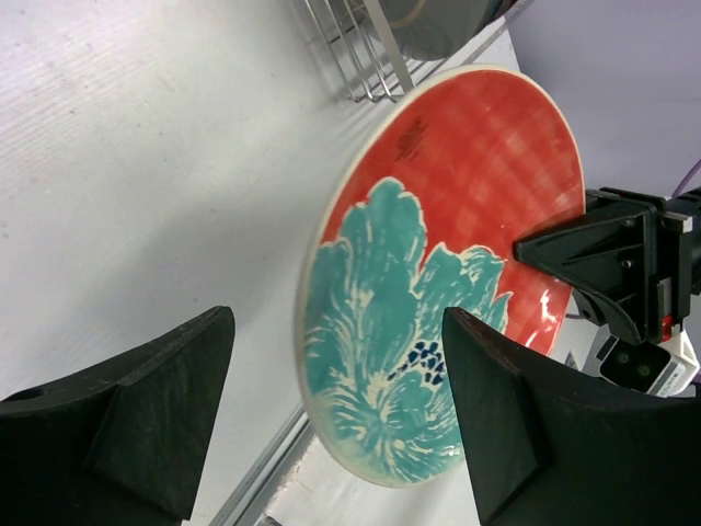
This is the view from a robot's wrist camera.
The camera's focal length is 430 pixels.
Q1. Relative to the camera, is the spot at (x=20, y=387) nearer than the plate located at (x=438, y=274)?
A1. no

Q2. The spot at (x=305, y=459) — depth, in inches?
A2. 17.8 inches

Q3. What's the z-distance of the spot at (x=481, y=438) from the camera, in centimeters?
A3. 10.5 centimeters

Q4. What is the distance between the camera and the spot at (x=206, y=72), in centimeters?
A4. 35.8 centimeters

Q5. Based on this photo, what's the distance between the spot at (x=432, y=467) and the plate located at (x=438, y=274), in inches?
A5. 4.1 inches

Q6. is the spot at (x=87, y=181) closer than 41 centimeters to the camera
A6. yes

